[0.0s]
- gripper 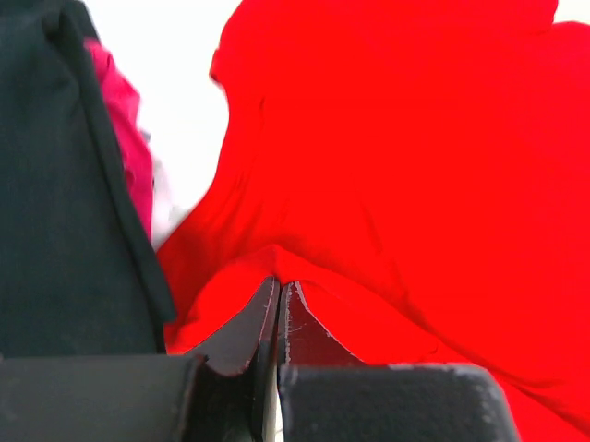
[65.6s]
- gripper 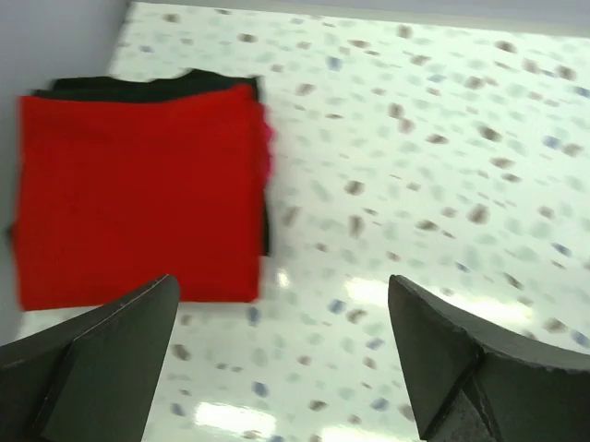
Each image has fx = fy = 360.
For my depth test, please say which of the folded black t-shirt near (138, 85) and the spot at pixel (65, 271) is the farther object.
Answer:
The folded black t-shirt near (138, 85).
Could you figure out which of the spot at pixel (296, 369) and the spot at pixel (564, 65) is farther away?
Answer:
The spot at pixel (564, 65).
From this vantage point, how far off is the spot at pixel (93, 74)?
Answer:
483 mm.
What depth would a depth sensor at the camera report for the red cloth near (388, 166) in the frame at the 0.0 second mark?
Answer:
288 mm.
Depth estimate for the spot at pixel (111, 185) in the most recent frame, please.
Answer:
350 mm.
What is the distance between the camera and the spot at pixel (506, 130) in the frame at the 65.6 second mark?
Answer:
419 mm.
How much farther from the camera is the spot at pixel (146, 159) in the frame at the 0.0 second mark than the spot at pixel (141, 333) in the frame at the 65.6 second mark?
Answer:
148 mm.
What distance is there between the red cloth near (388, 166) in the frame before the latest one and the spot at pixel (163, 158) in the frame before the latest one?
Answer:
175 mm.
